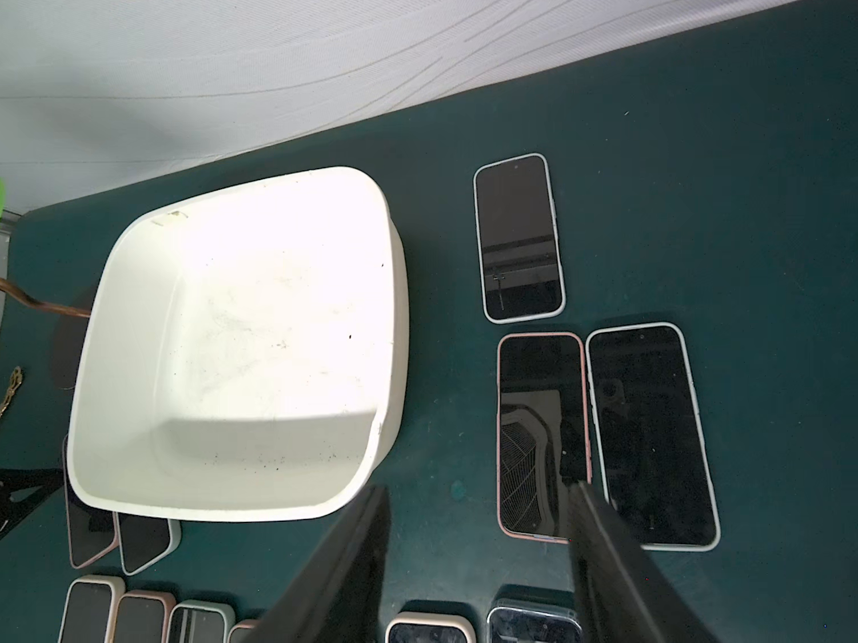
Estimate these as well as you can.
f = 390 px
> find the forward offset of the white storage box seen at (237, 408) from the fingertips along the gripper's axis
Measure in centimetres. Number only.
26.3
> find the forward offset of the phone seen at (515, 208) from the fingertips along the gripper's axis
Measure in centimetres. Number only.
31.6
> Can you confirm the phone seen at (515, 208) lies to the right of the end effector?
Yes
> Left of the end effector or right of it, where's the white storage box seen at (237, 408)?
left
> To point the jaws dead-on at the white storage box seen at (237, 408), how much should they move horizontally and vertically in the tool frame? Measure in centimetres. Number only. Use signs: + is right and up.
(-25.8, -21.0)
